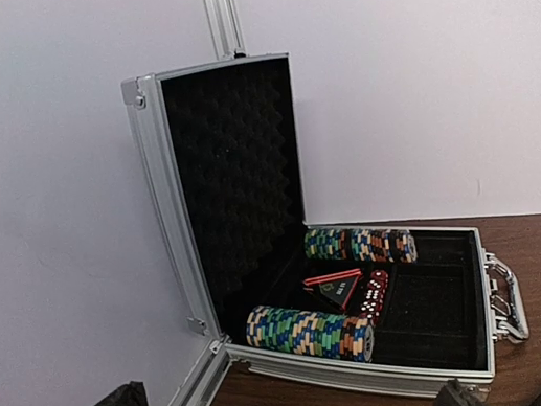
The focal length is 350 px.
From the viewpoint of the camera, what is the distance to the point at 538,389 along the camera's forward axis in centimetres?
17.5

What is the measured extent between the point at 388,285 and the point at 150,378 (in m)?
0.24

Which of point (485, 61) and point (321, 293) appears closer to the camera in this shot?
point (321, 293)

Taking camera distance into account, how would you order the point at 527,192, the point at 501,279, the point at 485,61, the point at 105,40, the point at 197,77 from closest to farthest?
1. the point at 197,77
2. the point at 105,40
3. the point at 501,279
4. the point at 485,61
5. the point at 527,192

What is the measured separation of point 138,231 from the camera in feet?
0.97

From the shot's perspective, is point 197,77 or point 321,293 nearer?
point 197,77

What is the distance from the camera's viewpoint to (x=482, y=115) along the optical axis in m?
0.38

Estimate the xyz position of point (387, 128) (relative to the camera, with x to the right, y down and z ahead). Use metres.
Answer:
(0.153, -0.100, 0.439)

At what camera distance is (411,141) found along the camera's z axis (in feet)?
1.43

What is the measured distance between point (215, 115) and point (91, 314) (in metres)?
0.18

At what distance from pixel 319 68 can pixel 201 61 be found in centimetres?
15.2

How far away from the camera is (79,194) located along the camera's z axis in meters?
0.24

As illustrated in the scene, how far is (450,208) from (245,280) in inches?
12.20

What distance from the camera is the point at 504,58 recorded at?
0.34 meters

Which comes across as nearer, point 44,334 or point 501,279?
point 44,334

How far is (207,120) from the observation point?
0.809 feet

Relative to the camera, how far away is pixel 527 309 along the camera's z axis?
249 millimetres

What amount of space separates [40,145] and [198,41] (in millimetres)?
258

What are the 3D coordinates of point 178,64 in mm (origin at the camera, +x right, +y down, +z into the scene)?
(-102, -153, 361)

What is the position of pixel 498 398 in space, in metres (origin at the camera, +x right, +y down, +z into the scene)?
(0.160, 0.135, 0.184)

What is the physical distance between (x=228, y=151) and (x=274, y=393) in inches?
7.67

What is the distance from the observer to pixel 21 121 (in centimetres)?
19.0

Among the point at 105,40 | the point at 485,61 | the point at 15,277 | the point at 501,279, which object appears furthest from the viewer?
the point at 485,61
